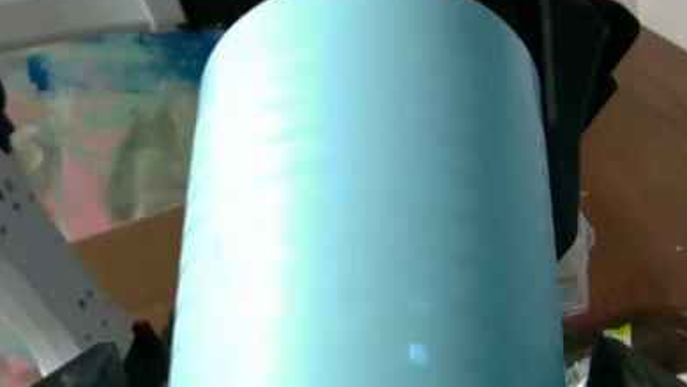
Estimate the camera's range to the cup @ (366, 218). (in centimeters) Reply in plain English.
Along the camera's viewing axis, the cup @ (366, 218) is 7.9 centimeters out.

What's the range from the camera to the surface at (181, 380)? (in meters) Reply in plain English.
Measured from the camera, the surface at (181, 380) is 0.081 meters away.

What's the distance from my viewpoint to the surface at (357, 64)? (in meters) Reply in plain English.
The surface at (357, 64) has a depth from the camera of 0.084 meters.

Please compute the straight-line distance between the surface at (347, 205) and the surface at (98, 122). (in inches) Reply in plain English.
The actual distance between the surface at (347, 205) and the surface at (98, 122) is close to 42.8 inches.

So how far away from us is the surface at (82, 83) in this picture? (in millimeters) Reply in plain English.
The z-distance from the camera to the surface at (82, 83) is 1022 millimeters.

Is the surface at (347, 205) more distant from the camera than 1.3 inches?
Yes

